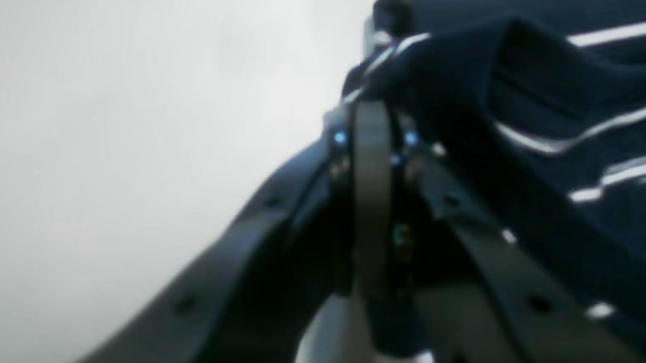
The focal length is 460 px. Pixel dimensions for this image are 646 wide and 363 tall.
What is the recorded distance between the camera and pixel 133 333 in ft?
0.200

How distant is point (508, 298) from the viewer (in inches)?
2.43

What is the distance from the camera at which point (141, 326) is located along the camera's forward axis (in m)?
0.062

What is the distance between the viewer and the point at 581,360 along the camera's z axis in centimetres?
5.3

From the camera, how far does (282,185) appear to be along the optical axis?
0.091 m
